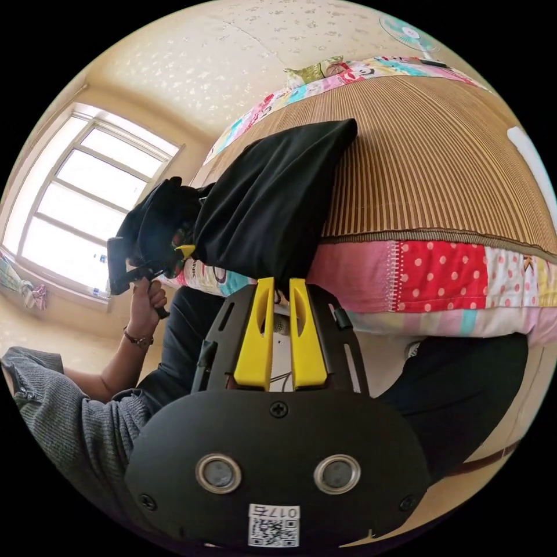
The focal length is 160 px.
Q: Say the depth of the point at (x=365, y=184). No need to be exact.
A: approx. 21 cm
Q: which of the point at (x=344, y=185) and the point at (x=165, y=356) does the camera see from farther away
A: the point at (x=165, y=356)
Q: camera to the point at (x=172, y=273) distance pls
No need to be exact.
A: approx. 53 cm
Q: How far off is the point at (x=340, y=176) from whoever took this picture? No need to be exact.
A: approx. 24 cm
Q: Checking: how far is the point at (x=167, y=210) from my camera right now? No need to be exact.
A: approx. 48 cm
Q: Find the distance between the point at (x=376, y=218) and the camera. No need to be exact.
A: approx. 19 cm
